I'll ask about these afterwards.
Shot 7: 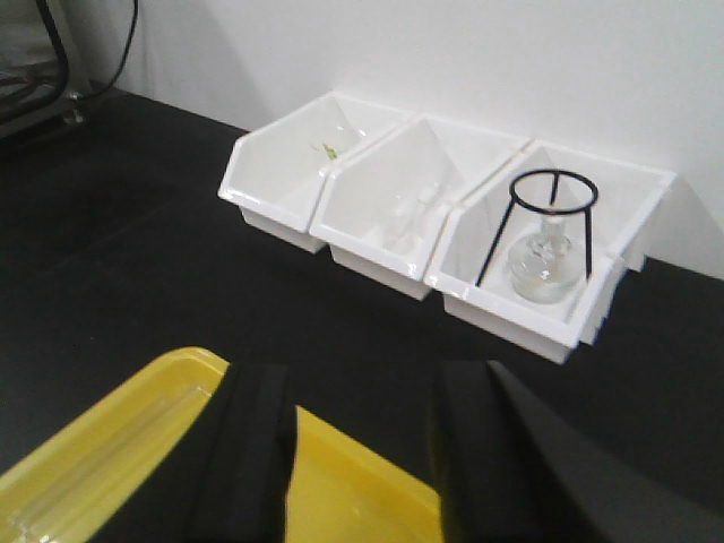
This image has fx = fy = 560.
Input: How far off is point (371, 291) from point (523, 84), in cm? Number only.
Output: 29.0
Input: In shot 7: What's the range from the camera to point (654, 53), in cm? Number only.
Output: 53.7
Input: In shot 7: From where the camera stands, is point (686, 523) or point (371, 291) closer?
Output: point (686, 523)
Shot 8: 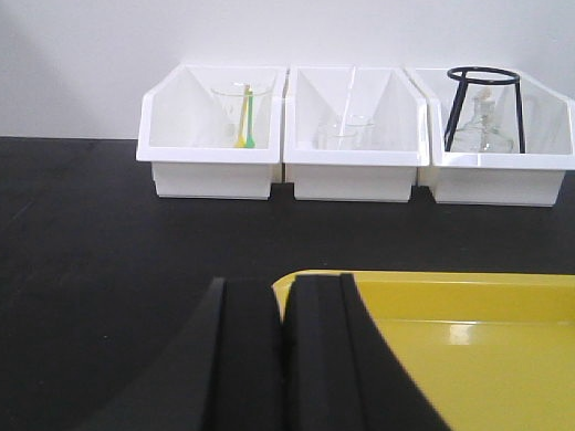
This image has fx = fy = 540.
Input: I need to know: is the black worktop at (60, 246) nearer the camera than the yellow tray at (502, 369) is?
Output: Nope.
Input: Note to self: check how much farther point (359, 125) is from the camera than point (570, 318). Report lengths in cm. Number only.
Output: 34.7
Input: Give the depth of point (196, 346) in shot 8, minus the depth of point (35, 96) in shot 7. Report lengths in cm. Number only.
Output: -93.3
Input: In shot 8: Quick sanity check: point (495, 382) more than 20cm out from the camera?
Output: Yep.
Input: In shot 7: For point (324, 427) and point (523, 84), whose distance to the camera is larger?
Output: point (523, 84)
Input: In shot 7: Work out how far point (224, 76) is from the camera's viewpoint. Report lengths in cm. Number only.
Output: 96.0
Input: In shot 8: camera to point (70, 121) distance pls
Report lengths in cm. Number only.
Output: 79.1
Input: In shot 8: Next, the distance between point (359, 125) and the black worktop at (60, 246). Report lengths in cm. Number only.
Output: 43.3
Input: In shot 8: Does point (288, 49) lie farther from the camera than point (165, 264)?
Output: Yep.
